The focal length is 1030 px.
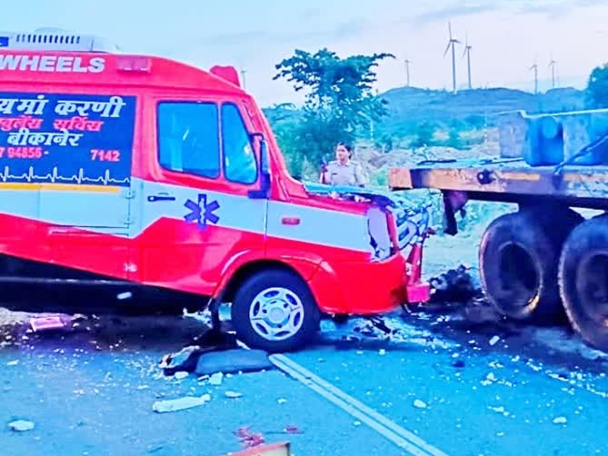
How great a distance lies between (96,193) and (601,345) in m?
4.15

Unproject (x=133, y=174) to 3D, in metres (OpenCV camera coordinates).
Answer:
(-1.32, -0.41, 8.05)

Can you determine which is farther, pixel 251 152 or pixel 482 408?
pixel 251 152

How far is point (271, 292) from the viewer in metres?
8.19

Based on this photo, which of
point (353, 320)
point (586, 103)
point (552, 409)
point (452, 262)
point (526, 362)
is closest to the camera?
point (552, 409)

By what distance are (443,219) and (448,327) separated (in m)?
1.72

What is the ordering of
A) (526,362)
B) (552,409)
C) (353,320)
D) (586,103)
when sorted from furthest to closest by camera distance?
(586,103), (353,320), (526,362), (552,409)

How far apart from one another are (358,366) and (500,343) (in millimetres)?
1474

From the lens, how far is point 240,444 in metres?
5.94

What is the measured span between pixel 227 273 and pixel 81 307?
124cm

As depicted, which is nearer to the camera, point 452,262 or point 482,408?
point 482,408

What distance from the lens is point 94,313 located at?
8490mm

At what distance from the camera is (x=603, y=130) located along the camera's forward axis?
847cm

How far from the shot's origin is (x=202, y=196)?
8050 millimetres

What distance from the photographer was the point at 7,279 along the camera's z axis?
27.1ft

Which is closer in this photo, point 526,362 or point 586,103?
point 526,362

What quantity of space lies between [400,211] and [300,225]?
0.94 m

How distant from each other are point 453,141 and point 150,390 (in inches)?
1191

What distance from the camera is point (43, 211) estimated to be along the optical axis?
26.6 ft

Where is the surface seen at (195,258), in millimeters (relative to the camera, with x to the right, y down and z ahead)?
(-851, 240, 8162)

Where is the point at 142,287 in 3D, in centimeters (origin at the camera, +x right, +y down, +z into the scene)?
(-128, 47, 822)

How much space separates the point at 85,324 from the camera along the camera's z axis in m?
9.80

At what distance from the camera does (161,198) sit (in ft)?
26.4
